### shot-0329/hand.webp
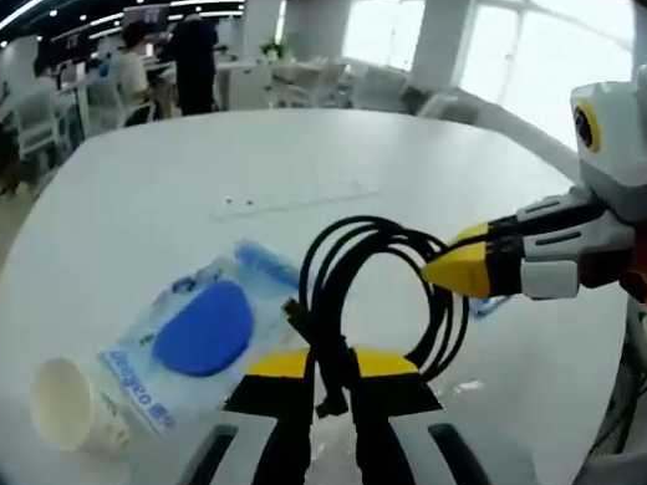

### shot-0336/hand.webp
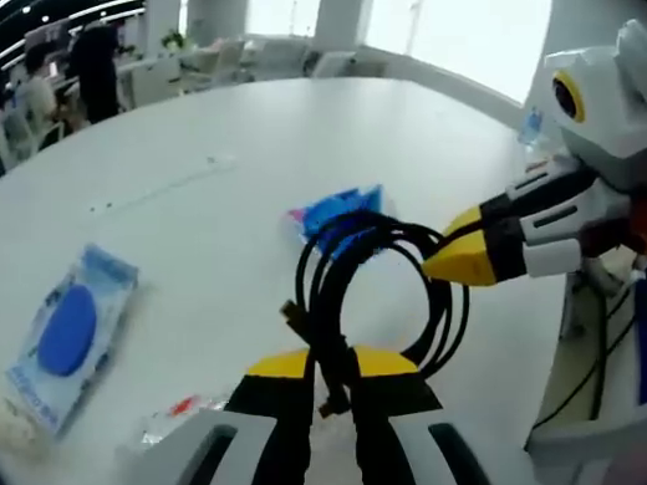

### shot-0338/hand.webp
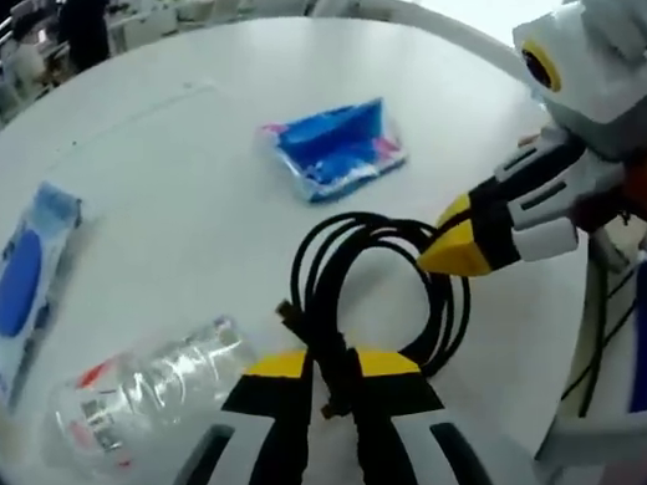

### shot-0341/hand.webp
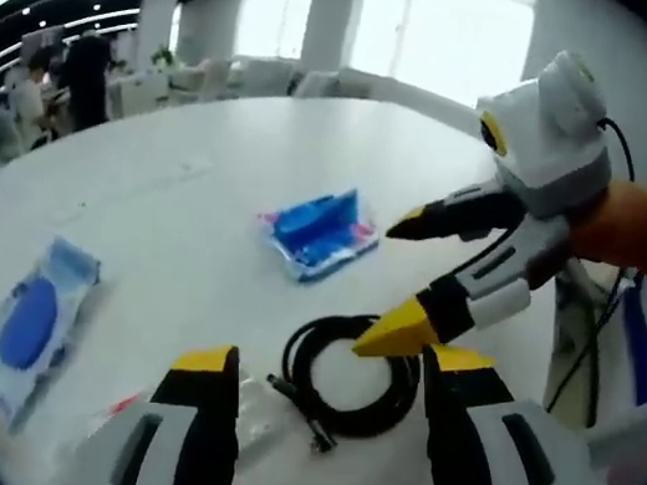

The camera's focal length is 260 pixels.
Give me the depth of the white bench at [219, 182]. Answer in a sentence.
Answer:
It's roughly 38.0 cm from the lens.
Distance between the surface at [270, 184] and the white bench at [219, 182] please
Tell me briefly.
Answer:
Looks like 8.1 cm.
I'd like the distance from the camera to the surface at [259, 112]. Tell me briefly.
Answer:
Around 78.0 cm.
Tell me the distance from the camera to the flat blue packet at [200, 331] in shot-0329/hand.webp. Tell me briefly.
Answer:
Approximately 21.4 cm.
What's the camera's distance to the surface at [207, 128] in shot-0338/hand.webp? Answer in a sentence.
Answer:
Its depth is about 25.5 cm.
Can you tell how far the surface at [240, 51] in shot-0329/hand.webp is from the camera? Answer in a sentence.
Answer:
The surface at [240, 51] in shot-0329/hand.webp sits about 405.2 cm away.
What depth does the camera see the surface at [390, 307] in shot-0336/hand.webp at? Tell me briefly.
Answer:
26.0 cm, roughly.
